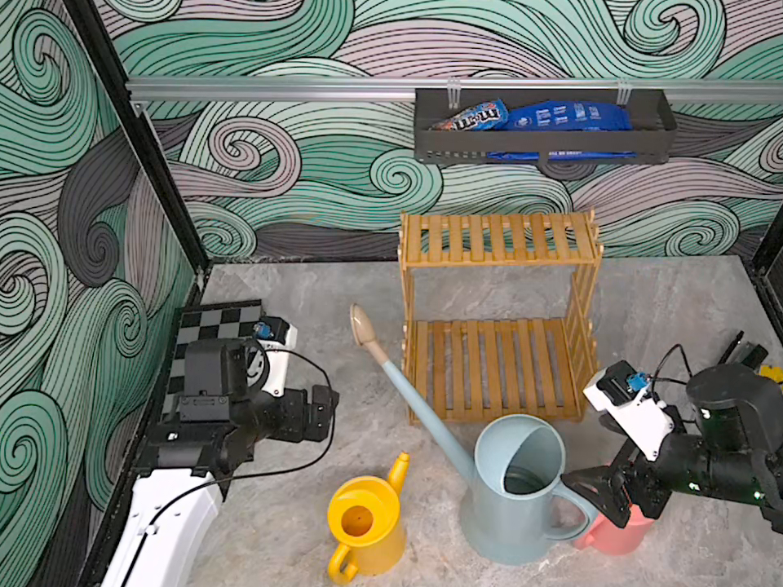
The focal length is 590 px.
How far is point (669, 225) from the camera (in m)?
1.21
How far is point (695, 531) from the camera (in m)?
0.87
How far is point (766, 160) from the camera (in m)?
1.10
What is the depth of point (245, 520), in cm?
89.0
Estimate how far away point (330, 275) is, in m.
1.22
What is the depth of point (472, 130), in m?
0.93
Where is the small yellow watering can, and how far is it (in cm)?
(367, 531), 75.9 cm
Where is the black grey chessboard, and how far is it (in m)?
(235, 321), 1.088 m
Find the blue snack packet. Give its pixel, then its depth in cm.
(612, 116), 94.0 cm
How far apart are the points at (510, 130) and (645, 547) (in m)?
0.66
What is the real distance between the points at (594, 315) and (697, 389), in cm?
64.5
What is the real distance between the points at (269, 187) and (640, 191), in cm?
71.8
